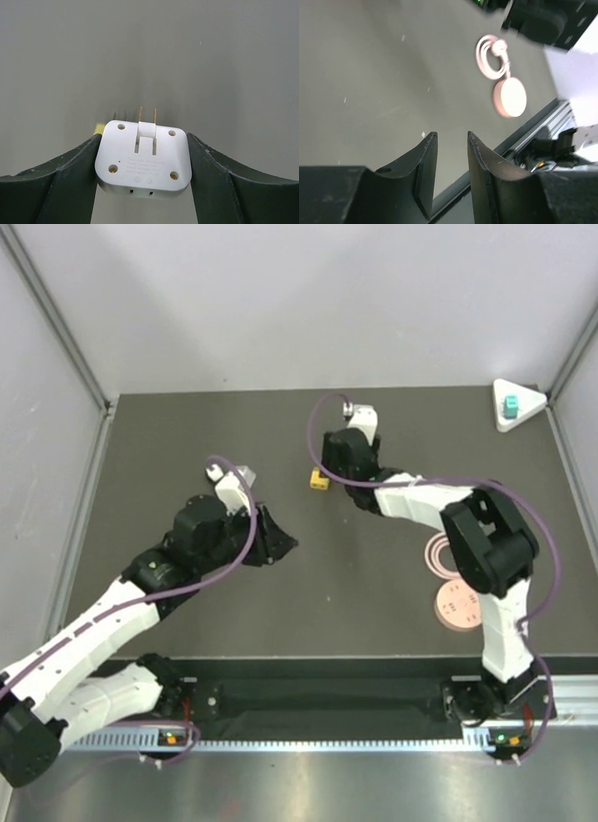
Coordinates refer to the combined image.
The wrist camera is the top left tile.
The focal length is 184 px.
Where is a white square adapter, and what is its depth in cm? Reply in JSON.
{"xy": [144, 161], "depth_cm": 12.7}
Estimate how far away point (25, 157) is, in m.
0.230
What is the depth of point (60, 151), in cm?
22.5
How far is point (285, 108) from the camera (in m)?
0.197
